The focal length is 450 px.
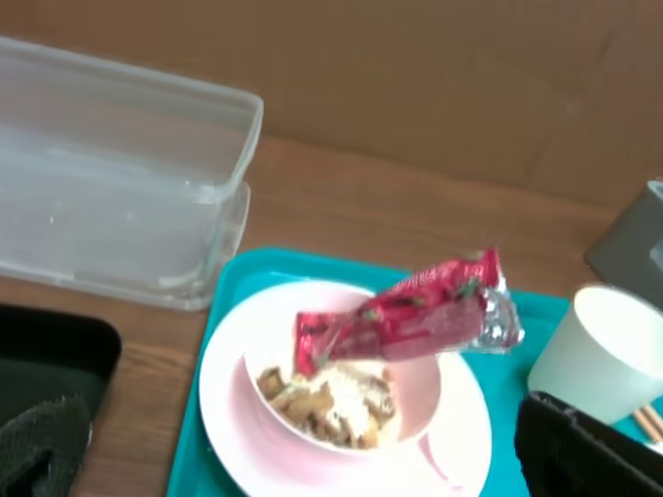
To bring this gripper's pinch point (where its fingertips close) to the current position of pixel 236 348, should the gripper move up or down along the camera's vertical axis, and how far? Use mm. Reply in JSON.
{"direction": "down", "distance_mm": 32}

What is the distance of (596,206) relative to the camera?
2.180 ft

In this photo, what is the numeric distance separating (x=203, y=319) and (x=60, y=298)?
0.334 ft

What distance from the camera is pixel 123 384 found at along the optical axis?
0.269 m

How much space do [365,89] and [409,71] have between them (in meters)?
0.057

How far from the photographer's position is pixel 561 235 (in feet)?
1.872

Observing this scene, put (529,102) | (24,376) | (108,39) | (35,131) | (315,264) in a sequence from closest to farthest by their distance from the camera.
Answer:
(24,376)
(315,264)
(35,131)
(108,39)
(529,102)

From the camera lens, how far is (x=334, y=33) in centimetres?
52.3

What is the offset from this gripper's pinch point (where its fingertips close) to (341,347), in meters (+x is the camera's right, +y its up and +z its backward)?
(0.013, -0.026, -0.177)

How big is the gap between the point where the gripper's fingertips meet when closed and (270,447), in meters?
0.177

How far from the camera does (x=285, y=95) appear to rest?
56.8cm

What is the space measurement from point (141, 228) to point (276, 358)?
0.413ft

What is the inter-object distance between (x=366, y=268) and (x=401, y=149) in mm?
276

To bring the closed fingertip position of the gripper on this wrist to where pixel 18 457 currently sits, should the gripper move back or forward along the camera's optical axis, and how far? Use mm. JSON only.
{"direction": "back", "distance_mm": 25}

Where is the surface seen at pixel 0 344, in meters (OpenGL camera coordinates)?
(-0.198, -0.057, -0.254)

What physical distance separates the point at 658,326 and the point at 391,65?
389 mm

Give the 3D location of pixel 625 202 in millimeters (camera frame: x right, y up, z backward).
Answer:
(424, 67, -672)

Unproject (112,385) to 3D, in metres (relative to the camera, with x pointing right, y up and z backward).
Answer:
(-0.135, -0.084, -0.266)

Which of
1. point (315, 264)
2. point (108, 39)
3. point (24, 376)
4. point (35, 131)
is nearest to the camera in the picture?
point (24, 376)

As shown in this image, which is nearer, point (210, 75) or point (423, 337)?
point (423, 337)

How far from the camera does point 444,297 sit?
0.245m

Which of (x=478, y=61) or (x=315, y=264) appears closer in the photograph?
(x=315, y=264)

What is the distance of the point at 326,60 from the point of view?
542 millimetres

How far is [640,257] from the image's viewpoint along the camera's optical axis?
1.563 ft

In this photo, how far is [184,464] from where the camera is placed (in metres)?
0.231

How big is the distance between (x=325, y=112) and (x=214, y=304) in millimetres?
352

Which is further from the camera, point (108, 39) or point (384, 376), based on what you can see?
point (108, 39)
